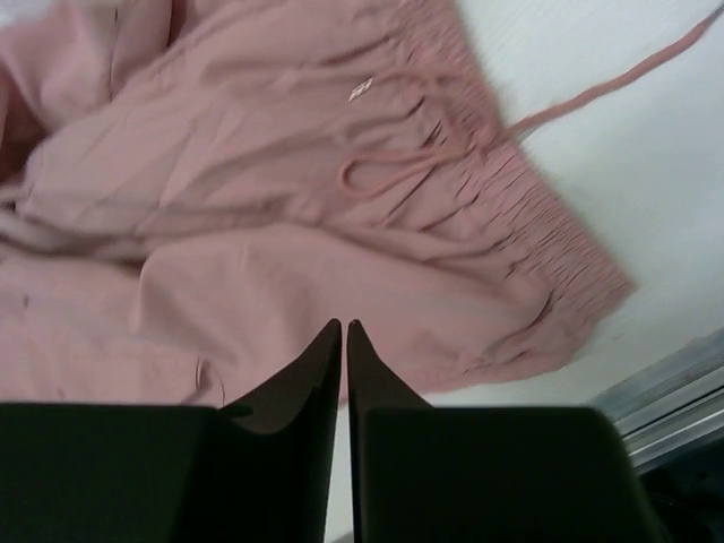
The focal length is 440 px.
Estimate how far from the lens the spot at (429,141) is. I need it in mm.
294
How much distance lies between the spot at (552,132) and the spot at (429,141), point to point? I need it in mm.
77
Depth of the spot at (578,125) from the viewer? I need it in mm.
267
